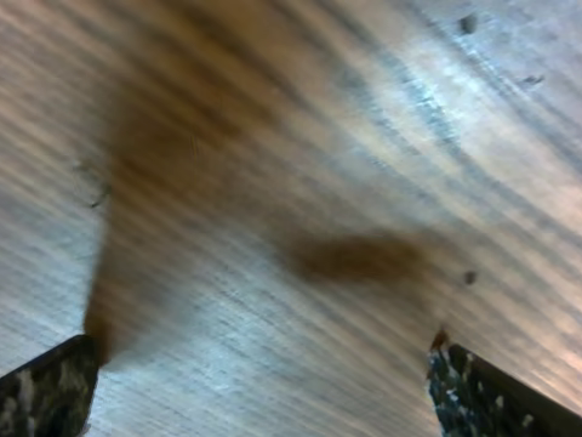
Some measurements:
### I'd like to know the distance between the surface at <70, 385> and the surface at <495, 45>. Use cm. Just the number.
10.8

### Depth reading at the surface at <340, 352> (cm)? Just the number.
9.6

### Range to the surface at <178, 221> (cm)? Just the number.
8.3

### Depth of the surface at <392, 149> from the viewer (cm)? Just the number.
7.9

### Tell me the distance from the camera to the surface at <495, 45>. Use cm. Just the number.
7.2

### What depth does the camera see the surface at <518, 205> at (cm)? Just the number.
8.3

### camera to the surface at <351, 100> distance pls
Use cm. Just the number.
7.5

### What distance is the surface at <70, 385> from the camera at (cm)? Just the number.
8.1

